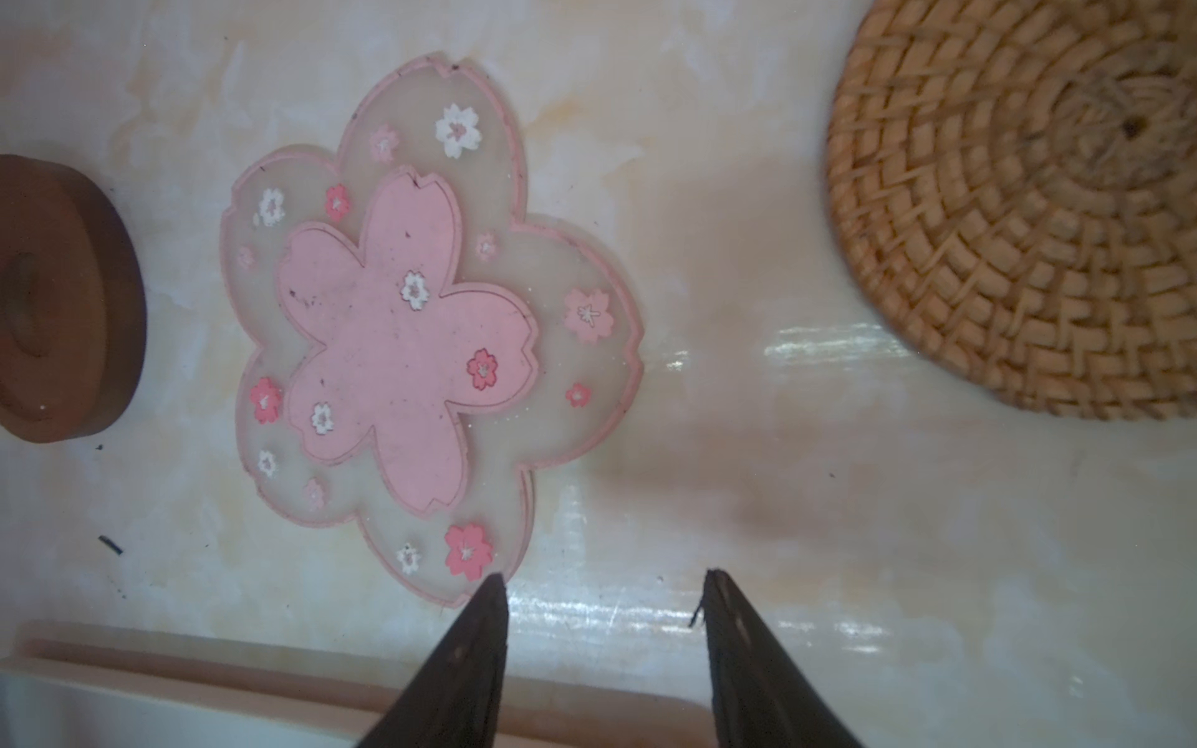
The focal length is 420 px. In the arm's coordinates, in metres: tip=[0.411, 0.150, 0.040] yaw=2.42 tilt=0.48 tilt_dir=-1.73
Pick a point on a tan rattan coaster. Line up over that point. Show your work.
Tan rattan coaster: at (1012, 146)
Spot straight below the gripper: (627, 547)
Gap right in the image ~ 0.081 m
Gap up in the image ~ 0.093 m
Image right, in the arm's axes = (cos(yaw), sin(yaw)) = (cos(2.42), sin(2.42)) = (-0.751, 0.661)
Image up, in the arm's axes = (-sin(yaw), cos(yaw)) = (-0.661, -0.751)
Move = gap right * image right + gap up * image up = 0.081 * (-0.751, 0.661) + 0.093 * (-0.661, -0.751) = (-0.122, -0.016) m
Goal = tip + move = (0.411, 0.150) + (-0.122, -0.016) = (0.289, 0.134) m
Distance to move = sqrt((-0.122)**2 + (-0.016)**2) = 0.123 m
Lined up before the move (within 0.02 m)? 0.123 >= 0.02, so no
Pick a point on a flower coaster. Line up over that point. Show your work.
Flower coaster: at (442, 328)
Spot straight below the gripper: (627, 547)
Gap right in the image ~ -0.058 m
Gap up in the image ~ 0.058 m
Image right, in the arm's axes = (cos(yaw), sin(yaw)) = (cos(2.42), sin(2.42)) = (-0.751, 0.661)
Image up, in the arm's axes = (-sin(yaw), cos(yaw)) = (-0.661, -0.751)
Move = gap right * image right + gap up * image up = -0.058 * (-0.751, 0.661) + 0.058 * (-0.661, -0.751) = (0.005, -0.082) m
Goal = tip + move = (0.411, 0.150) + (0.005, -0.082) = (0.416, 0.068) m
Distance to move = sqrt(0.005**2 + (-0.082)**2) = 0.082 m
Lined up before the move (within 0.02 m)? 0.082 >= 0.02, so no
